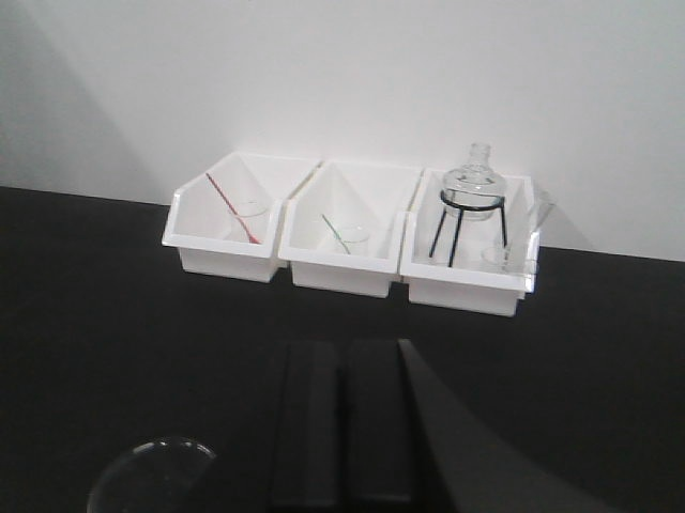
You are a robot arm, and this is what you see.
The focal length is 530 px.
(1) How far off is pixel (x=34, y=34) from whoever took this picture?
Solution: About 0.848 meters
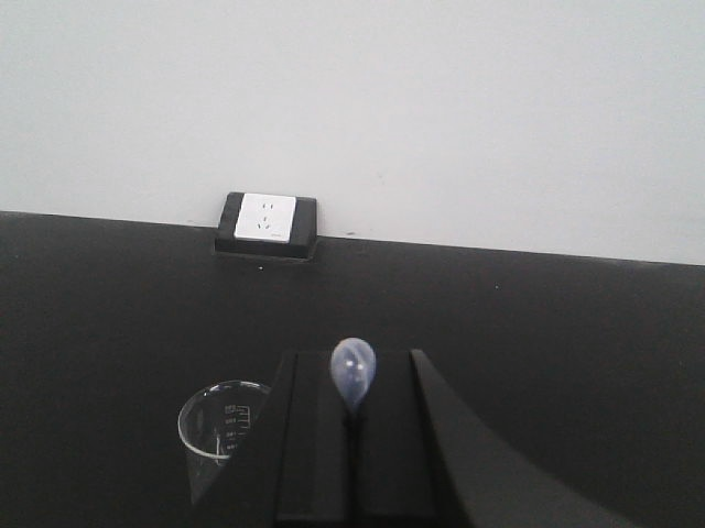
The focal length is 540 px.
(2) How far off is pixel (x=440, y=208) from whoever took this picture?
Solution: About 0.855 meters
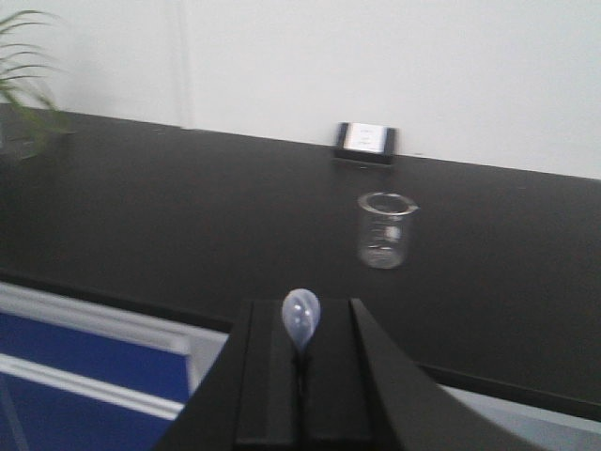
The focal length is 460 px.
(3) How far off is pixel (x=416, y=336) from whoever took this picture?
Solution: About 0.555 meters
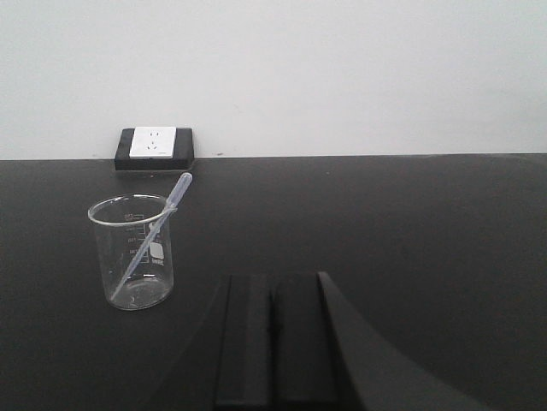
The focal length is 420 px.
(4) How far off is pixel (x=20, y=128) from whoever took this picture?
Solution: About 0.890 meters
